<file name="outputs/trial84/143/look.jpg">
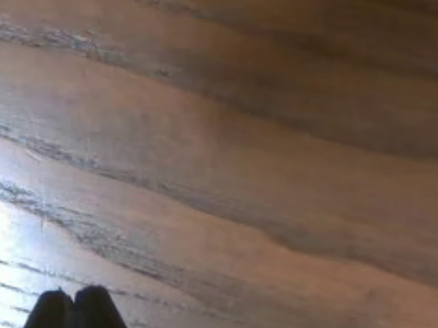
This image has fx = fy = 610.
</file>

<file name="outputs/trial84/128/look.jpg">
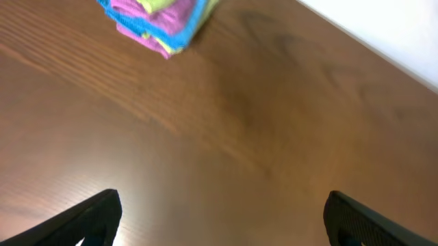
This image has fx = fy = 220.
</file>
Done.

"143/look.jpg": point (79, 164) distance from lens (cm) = 13.6
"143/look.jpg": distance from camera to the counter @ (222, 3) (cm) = 12.6
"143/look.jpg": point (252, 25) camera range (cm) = 12.8
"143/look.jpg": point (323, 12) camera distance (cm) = 12.8
